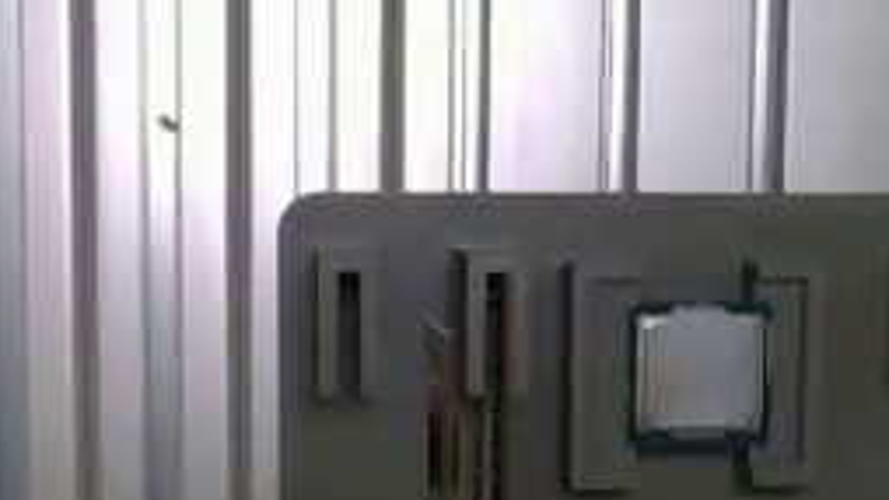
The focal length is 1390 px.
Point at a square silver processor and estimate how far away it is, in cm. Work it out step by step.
Pixel: (701, 354)
Opposite edges: (701, 305), (701, 442)
Span in the image = 442 - 305 = 137 px
Real span ≈ 3.4 cm
Distance from the camera = focal length · real span / span in the image = 1390 · 3.4 / 137 = 34.5 cm
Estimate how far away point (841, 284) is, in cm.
35.6
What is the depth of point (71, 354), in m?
0.358
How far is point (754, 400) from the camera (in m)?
0.348
